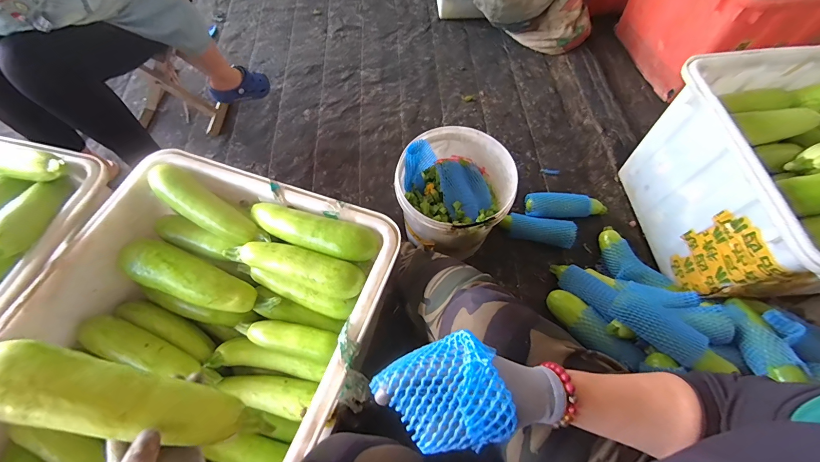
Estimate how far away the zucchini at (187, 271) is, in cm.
59.4
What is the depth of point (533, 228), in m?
0.91
